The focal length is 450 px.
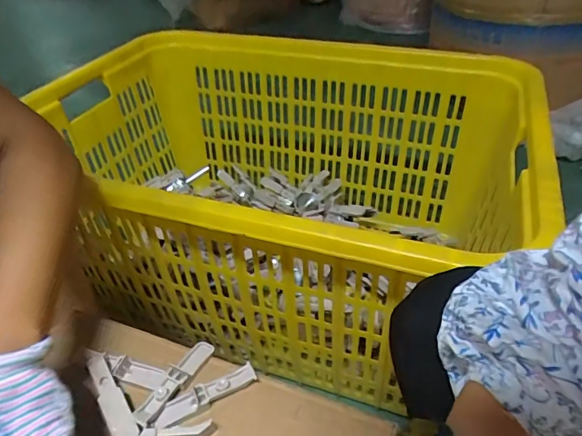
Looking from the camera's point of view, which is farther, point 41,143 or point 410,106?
point 410,106

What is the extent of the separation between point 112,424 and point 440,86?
2.593 ft

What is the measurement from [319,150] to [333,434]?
820 millimetres

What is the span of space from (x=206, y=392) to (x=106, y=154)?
2.235 feet

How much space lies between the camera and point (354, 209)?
990 mm

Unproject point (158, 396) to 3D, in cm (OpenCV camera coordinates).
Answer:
(-12.0, 16.2, 40.6)

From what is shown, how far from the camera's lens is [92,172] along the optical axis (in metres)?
0.920

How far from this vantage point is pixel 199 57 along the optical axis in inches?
40.77

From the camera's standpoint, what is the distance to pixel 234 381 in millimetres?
417

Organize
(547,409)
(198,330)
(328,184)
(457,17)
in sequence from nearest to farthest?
(547,409) < (198,330) < (328,184) < (457,17)

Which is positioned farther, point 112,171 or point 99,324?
point 112,171

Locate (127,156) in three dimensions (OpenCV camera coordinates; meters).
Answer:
(-0.367, -0.139, 1.005)

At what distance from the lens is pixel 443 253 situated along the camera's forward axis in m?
0.431

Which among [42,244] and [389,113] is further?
[389,113]

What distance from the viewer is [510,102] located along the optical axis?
0.874 meters

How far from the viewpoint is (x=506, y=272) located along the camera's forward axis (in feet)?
1.090

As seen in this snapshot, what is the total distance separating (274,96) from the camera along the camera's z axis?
3.399 feet

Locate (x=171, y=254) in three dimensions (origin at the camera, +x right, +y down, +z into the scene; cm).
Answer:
(-16.6, 5.1, 62.3)

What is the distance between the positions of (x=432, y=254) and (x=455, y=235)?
67.5 cm

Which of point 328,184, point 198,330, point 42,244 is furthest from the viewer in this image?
point 328,184

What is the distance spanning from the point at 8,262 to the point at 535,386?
404mm

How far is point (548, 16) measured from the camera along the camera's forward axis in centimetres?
114.7

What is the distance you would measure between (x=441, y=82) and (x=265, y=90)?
1.292ft
